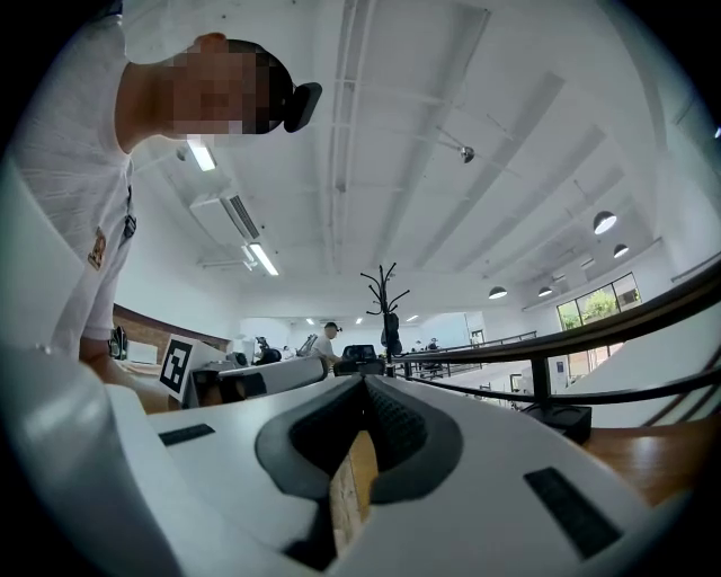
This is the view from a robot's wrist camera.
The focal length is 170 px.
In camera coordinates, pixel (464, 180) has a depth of 2.86 meters.
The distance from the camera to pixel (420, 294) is 5.75 meters.
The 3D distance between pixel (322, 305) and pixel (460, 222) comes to 4.63 meters.
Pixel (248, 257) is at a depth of 3.23 meters.
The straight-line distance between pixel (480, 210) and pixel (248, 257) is 5.50 meters.
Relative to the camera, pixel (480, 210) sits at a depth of 3.46 meters.
